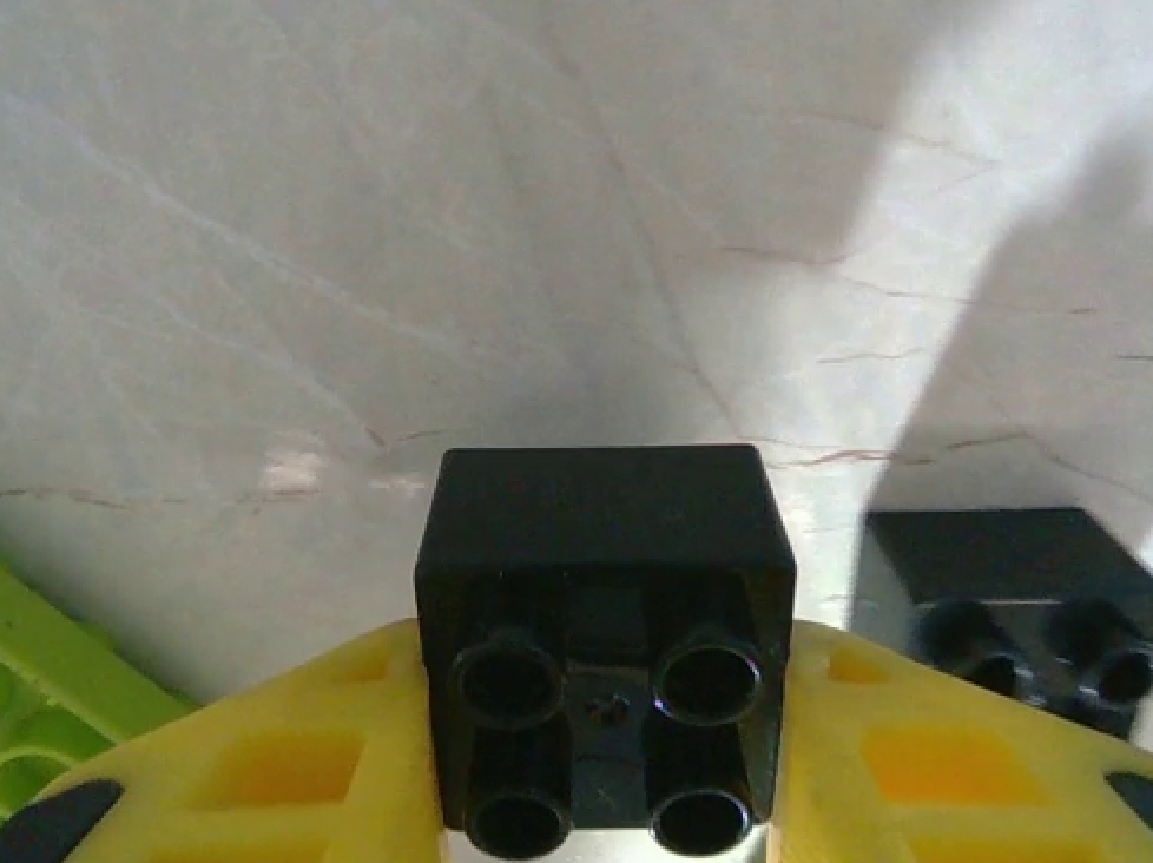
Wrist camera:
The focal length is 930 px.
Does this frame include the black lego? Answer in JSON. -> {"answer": true}
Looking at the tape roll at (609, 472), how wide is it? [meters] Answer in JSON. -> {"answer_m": null}
